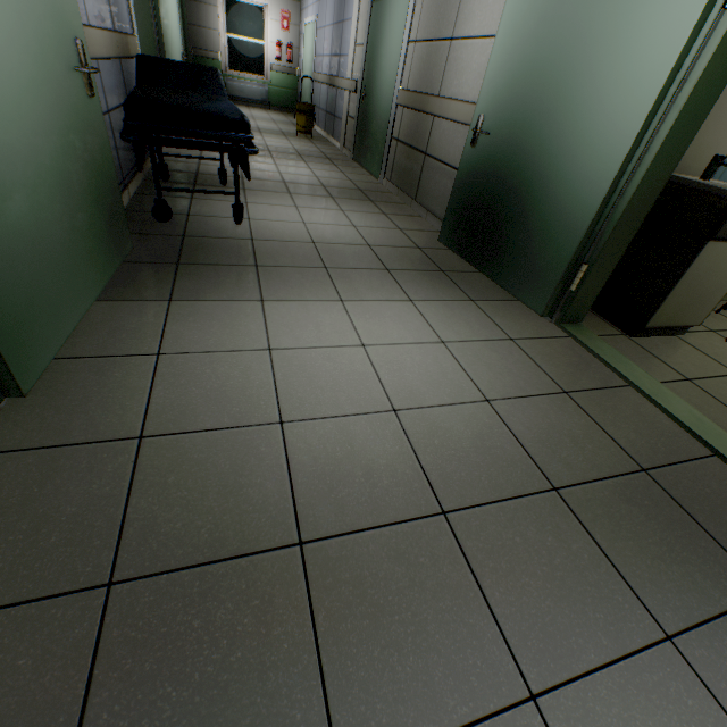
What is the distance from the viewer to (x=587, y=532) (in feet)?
4.28

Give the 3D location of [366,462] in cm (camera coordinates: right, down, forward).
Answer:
(1, 38, 139)

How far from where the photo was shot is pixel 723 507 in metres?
1.50

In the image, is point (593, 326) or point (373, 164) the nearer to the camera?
point (593, 326)

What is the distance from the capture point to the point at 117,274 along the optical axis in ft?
7.17

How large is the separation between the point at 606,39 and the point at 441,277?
1.60m

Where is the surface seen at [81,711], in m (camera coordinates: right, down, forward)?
(-0.60, 0.74, 0.77)

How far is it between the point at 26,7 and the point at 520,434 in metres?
2.57

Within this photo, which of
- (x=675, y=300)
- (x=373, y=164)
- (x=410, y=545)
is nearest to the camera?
(x=410, y=545)

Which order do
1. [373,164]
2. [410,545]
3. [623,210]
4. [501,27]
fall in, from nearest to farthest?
[410,545], [623,210], [501,27], [373,164]

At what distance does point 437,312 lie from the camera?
8.04 ft

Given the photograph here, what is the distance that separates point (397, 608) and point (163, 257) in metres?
2.47

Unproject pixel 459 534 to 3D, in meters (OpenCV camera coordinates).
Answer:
(0.32, 0.57, 1.22)

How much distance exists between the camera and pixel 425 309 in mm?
2459

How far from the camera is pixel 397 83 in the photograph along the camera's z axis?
472cm

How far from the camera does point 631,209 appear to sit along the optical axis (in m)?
2.10

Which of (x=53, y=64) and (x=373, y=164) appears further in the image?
(x=373, y=164)

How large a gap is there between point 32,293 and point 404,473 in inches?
61.7

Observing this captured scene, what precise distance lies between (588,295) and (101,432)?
2813 millimetres

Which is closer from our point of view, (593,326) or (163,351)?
(163,351)

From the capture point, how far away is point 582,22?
209 centimetres

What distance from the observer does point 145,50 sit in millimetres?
4977

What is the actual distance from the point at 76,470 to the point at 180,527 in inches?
16.4
